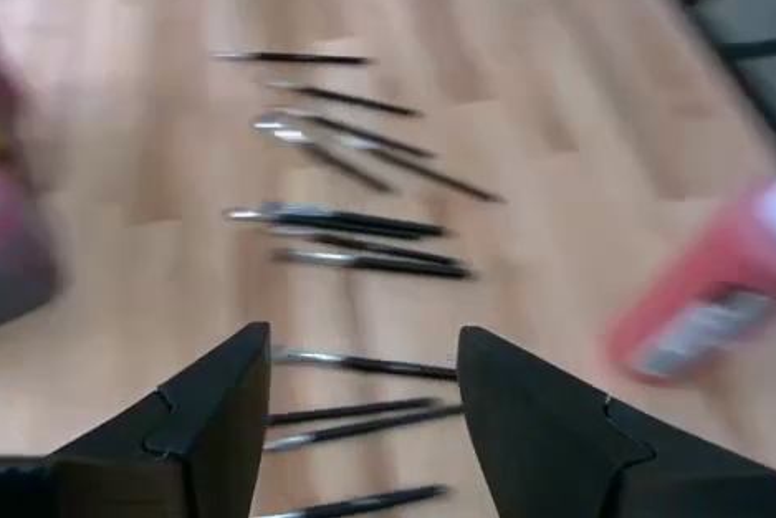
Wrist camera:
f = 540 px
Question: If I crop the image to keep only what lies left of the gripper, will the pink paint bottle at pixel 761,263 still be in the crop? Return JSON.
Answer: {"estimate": "no"}

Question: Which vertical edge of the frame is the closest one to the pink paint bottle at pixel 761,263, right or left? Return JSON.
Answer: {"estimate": "right"}

